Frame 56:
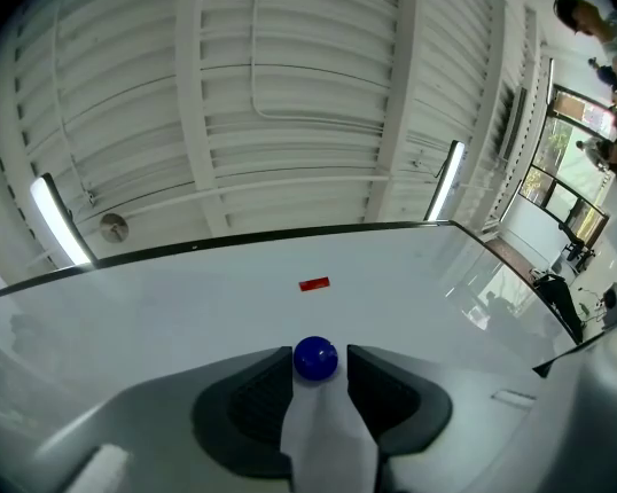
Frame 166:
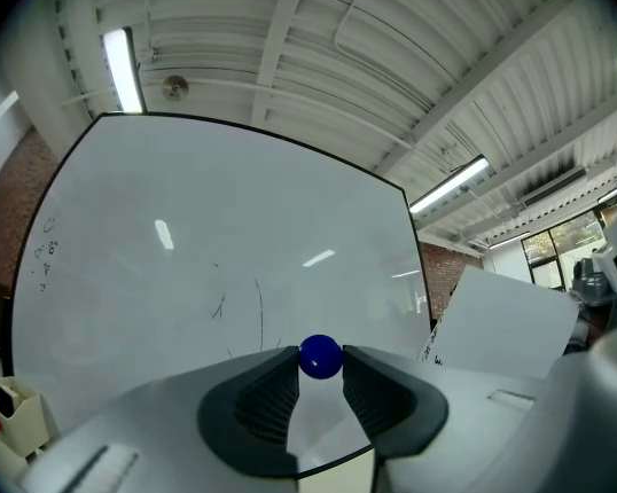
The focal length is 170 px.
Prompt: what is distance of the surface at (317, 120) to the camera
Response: Close to 155 centimetres.

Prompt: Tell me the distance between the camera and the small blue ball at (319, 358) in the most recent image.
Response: It's 9 centimetres away.

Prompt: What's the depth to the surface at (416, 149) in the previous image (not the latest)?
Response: 162 centimetres from the camera.

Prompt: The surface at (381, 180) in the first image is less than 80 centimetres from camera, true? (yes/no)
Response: no

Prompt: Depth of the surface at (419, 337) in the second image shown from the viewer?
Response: I'd say 45 centimetres.

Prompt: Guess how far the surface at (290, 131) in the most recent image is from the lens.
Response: 166 centimetres, roughly.

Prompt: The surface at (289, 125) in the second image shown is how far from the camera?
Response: Roughly 160 centimetres from the viewpoint.

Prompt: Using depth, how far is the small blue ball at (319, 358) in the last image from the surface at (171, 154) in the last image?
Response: Estimated: 50 centimetres.

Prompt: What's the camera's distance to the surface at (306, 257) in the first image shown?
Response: It's 17 centimetres away.

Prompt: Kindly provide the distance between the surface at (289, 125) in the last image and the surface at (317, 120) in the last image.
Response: They're about 28 centimetres apart.

